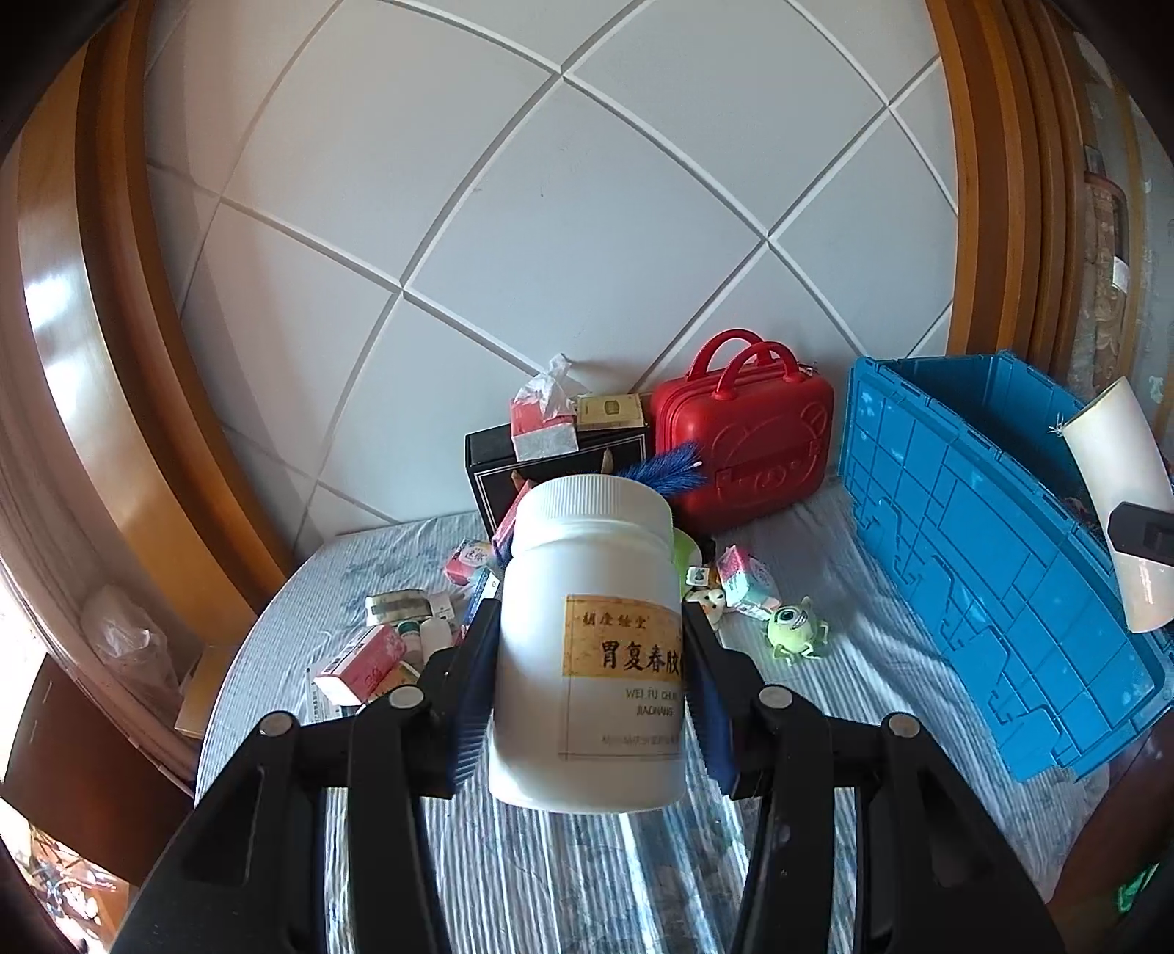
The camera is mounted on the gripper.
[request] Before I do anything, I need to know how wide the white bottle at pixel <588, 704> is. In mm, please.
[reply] 41 mm
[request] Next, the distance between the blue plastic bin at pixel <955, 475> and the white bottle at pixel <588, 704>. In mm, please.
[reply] 480 mm
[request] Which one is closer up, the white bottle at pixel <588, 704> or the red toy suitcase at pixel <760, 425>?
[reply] the white bottle
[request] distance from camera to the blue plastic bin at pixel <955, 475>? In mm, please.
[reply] 358 mm
